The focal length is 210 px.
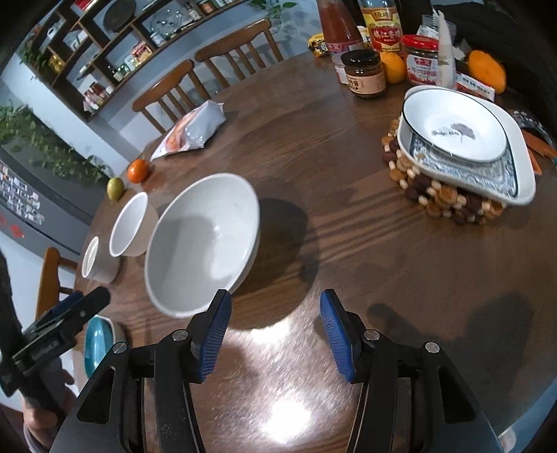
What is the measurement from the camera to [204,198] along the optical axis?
225 mm

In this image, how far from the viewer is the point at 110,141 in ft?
3.38

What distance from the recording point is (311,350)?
6.13 inches

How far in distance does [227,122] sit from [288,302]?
1.221 ft

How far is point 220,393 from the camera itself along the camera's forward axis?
16.5 centimetres

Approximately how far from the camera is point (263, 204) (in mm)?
243

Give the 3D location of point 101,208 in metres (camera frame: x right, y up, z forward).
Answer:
(-0.633, 0.107, 0.578)

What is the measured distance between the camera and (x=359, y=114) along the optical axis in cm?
24.6

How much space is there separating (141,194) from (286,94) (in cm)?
32.0

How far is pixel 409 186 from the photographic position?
0.557 ft

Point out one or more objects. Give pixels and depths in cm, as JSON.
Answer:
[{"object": "large white bowl", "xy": [202, 244], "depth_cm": 23.7}, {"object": "beaded trivet", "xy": [441, 198], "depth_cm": 13.5}]

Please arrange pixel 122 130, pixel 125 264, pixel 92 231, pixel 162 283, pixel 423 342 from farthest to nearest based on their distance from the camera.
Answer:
pixel 122 130
pixel 92 231
pixel 125 264
pixel 162 283
pixel 423 342

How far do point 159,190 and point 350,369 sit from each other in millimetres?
435

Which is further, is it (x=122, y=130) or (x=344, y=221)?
(x=122, y=130)

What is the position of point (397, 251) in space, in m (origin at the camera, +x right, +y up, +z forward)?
(0.102, -0.011, 0.161)

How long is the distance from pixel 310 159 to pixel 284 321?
182 millimetres

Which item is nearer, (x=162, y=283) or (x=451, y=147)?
(x=451, y=147)

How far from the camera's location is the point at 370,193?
0.635 ft
